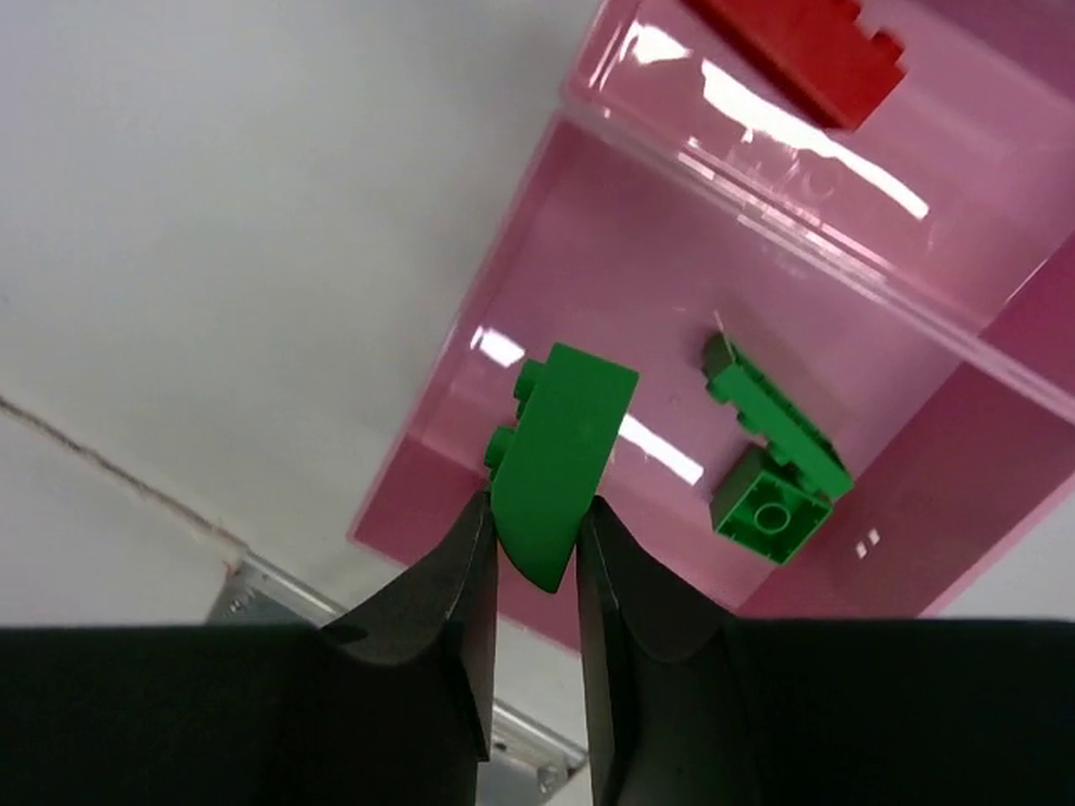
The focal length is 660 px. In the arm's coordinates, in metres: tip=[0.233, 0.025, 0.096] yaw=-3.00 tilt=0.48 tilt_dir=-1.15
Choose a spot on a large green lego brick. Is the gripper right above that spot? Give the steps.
Large green lego brick: at (546, 462)
Where the gripper would land: (537, 507)
Offset right in the image ~ 0.004 m
Offset up in the image ~ 0.020 m
Image right, in the arm's axes = (cos(yaw), sin(yaw)) = (cos(-3.00), sin(-3.00)) = (-0.990, -0.141)
Image up, in the arm's axes = (-sin(yaw), cos(yaw)) = (0.141, -0.990)
Move = offset right * image right + offset up * image up = 0.004 * (-0.990, -0.141) + 0.020 * (0.141, -0.990) = (-0.001, -0.020) m
New position = tip + move = (0.233, 0.025) + (-0.001, -0.020) = (0.232, 0.005) m
Length of the move = sqrt((-0.001)**2 + (-0.020)**2) = 0.02002 m
Lined up (within 0.02 m)? 0.02002 >= 0.02, so no
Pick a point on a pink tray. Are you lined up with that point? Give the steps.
Pink tray: at (617, 261)
Where the gripper would land: (537, 507)
Offset right in the image ~ 0.011 m
Offset up in the image ~ 0.036 m
Image right, in the arm's axes = (cos(yaw), sin(yaw)) = (cos(-3.00), sin(-3.00)) = (-0.990, -0.141)
Image up, in the arm's axes = (-sin(yaw), cos(yaw)) = (0.141, -0.990)
Move = offset right * image right + offset up * image up = 0.011 * (-0.990, -0.141) + 0.036 * (0.141, -0.990) = (-0.006, -0.037) m
New position = tip + move = (0.233, 0.025) + (-0.006, -0.037) = (0.227, -0.012) m
Length of the move = sqrt((-0.006)**2 + (-0.037)**2) = 0.037 m
Lined up (within 0.02 m)? 0.037 >= 0.02, so no
